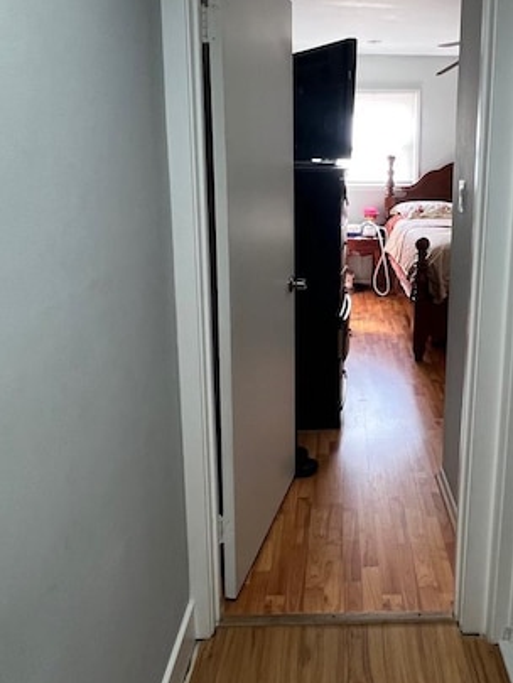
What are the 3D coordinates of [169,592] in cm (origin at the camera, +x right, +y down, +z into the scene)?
(-20, 62, 171)

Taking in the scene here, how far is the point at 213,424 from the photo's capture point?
1824mm

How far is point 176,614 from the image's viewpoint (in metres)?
1.79

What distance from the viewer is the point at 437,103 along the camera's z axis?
6.10 meters

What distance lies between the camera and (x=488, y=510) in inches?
68.4

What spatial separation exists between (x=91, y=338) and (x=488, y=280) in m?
0.99

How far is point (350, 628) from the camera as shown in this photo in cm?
196

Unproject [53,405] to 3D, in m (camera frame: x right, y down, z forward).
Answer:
(-0.30, 0.09, 1.02)

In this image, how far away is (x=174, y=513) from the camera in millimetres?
1736

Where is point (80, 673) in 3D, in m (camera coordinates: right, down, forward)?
(-0.28, 0.54, 1.18)

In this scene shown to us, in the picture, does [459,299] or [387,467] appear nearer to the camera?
[459,299]

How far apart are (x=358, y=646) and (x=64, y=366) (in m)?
1.33

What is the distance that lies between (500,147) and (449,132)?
542cm

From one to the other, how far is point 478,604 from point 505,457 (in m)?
0.49

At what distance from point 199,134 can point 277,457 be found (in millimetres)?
1348

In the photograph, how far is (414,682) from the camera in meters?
1.76

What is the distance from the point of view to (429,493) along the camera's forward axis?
259cm

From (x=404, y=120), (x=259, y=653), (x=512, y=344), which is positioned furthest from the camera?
(x=404, y=120)

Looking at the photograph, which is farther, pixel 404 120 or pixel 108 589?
pixel 404 120

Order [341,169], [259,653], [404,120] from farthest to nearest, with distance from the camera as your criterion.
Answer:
[404,120] → [341,169] → [259,653]

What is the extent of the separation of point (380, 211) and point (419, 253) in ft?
8.99

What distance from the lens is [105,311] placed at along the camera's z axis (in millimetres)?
1206

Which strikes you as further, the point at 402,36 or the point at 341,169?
the point at 402,36
